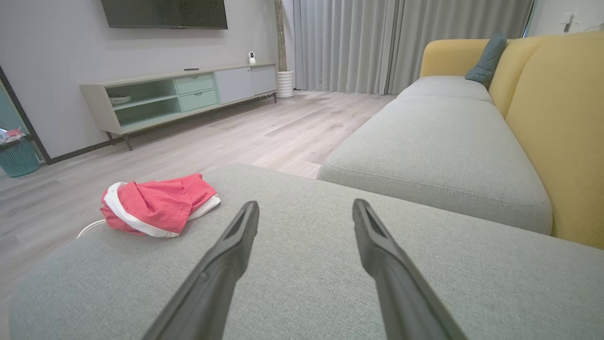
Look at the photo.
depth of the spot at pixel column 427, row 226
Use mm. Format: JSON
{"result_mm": 354}
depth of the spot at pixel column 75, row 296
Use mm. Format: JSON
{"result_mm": 294}
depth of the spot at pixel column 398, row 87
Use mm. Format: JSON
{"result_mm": 3327}
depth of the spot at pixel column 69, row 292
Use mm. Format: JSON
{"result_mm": 299}
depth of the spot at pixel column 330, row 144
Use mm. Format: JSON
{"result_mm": 1738}
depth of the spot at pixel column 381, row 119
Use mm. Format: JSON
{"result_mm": 951}
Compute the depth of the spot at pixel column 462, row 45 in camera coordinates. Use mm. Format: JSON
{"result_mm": 2069}
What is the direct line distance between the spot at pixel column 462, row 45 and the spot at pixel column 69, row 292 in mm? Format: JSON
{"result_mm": 2907}
